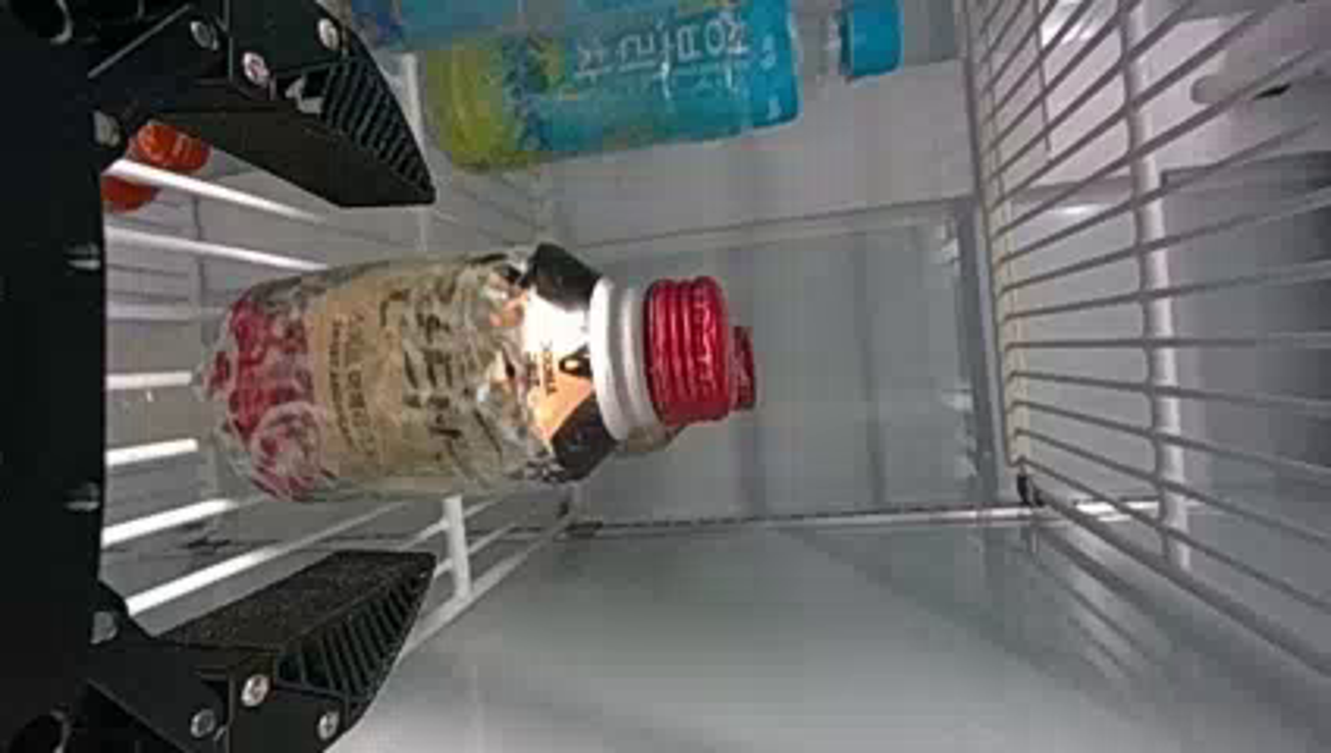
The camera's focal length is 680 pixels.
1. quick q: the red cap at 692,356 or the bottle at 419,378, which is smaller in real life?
red cap
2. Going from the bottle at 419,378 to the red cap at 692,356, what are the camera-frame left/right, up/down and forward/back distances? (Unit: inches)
right: 2.5, up: 0.2 and forward: 0.4
